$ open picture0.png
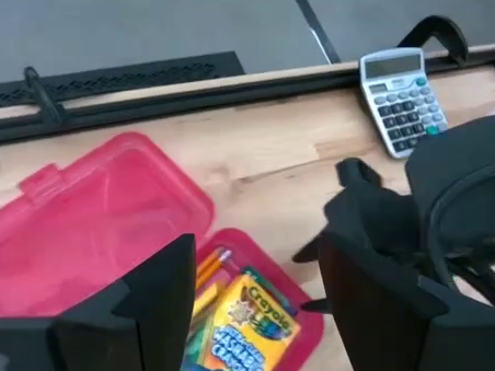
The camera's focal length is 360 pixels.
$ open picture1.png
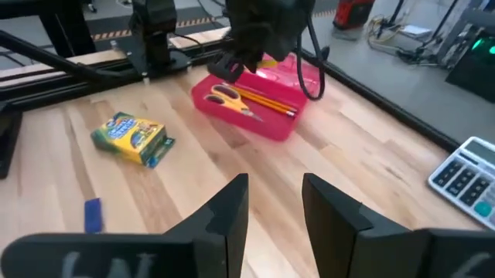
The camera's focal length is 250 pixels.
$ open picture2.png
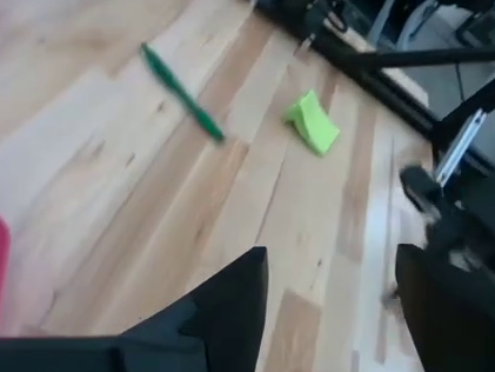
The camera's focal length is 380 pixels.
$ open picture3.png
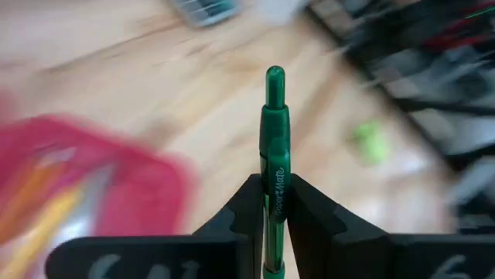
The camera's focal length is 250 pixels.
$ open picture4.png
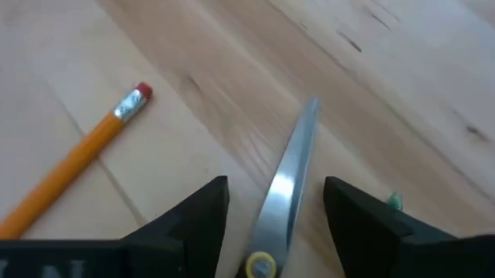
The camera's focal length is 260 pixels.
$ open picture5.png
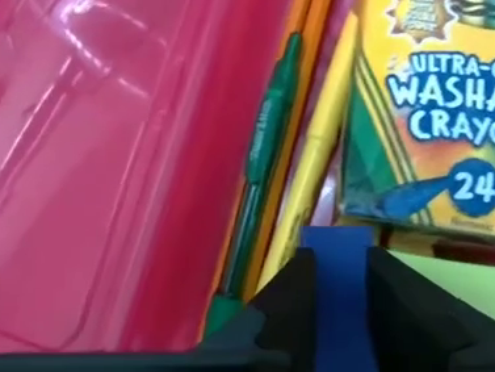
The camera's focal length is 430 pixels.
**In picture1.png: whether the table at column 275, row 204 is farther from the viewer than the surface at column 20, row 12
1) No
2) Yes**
1

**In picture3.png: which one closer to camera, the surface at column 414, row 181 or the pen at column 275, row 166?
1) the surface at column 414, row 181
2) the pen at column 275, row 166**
2

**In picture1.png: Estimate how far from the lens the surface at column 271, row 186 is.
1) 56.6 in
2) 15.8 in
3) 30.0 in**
2

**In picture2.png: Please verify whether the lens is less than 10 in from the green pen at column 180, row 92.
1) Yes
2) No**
2

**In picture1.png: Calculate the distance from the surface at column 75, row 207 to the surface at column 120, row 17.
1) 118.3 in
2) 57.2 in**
1

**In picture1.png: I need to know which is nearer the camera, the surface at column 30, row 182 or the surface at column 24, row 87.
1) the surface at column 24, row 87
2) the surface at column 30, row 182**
2

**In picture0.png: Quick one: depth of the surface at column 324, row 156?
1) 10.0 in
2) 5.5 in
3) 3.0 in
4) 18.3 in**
4

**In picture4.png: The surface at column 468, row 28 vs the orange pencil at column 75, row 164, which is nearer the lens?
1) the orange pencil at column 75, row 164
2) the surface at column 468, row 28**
1

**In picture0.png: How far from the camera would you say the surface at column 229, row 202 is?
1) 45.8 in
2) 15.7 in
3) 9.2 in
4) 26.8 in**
2

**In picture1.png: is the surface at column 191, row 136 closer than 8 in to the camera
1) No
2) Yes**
1

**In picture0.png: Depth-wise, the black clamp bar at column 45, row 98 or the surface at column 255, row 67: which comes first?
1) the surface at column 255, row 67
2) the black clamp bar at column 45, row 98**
2

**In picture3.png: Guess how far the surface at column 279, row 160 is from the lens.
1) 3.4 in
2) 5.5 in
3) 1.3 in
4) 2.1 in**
1

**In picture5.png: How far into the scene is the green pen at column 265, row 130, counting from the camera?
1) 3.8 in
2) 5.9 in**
2

